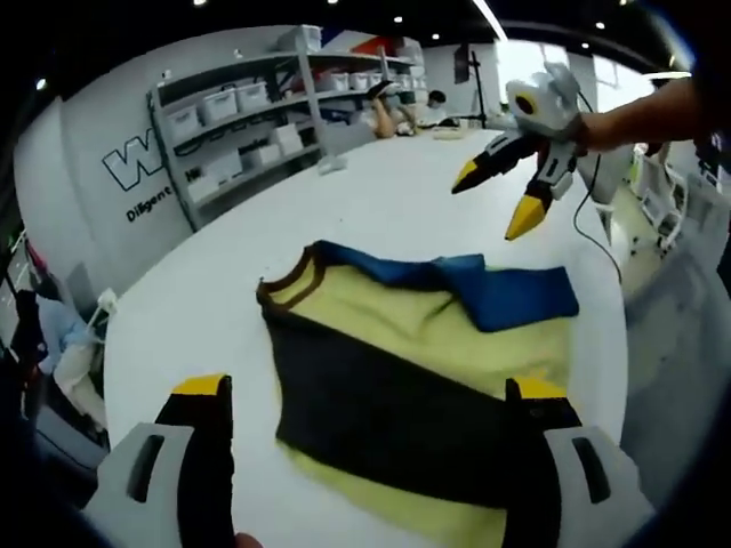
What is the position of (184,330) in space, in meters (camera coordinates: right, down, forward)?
(-0.340, 0.104, 0.339)

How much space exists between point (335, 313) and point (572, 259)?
15.75 inches

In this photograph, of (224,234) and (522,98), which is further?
(224,234)

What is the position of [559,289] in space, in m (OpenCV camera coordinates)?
(0.265, 0.022, 0.265)

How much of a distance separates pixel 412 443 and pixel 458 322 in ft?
0.490

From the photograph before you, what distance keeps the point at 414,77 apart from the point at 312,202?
4345mm

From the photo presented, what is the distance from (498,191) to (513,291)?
1.241ft

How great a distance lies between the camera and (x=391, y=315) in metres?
0.297

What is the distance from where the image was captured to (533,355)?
0.210 metres

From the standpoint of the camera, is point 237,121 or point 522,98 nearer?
point 522,98

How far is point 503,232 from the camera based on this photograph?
0.401 meters

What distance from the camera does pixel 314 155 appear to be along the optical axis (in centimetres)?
275.0

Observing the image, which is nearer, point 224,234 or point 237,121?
point 224,234

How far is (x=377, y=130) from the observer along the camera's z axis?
4.786 feet

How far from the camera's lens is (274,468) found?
0.543 ft

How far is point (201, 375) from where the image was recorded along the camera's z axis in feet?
0.861

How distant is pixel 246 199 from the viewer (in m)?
2.263
